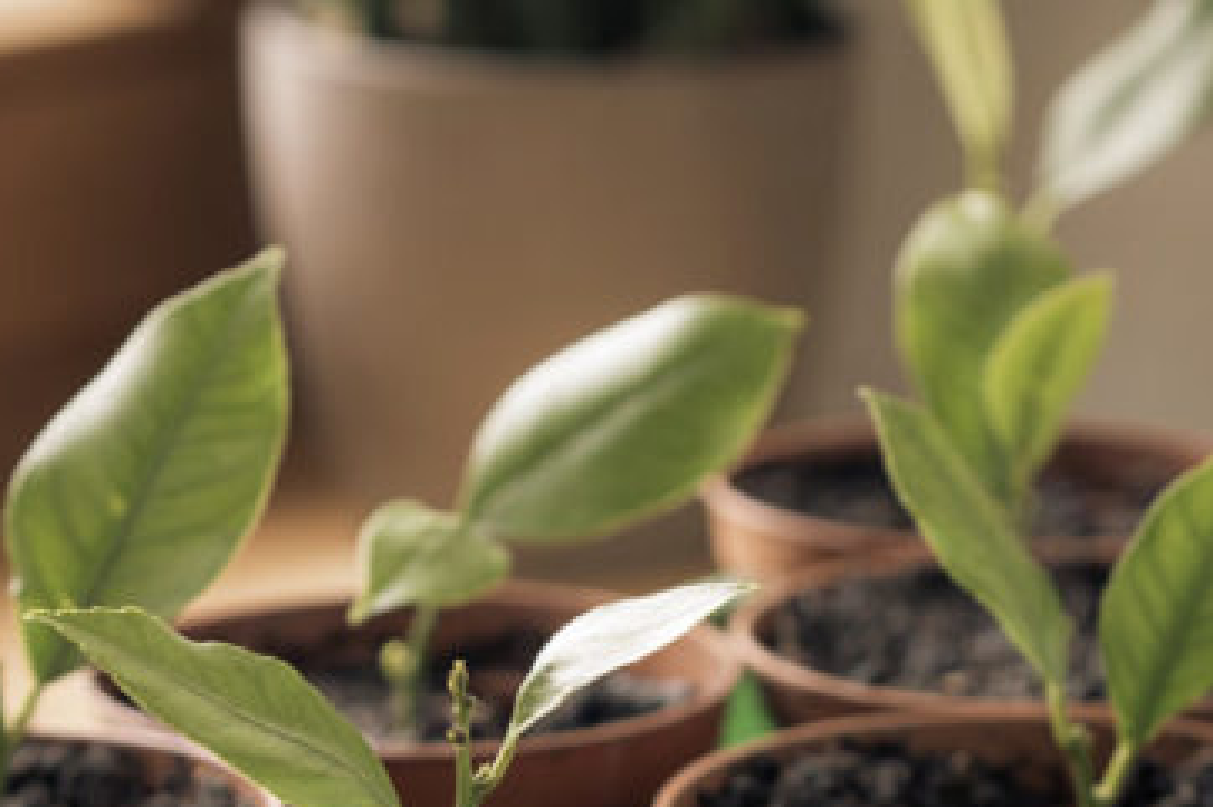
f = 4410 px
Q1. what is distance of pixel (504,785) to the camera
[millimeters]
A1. 742

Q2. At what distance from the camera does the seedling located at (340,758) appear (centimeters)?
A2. 58.8

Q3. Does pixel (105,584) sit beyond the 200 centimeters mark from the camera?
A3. Nope.

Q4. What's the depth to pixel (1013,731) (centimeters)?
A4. 76.5

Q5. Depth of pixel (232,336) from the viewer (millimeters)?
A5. 659

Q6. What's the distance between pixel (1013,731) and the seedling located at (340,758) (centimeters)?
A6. 20.9

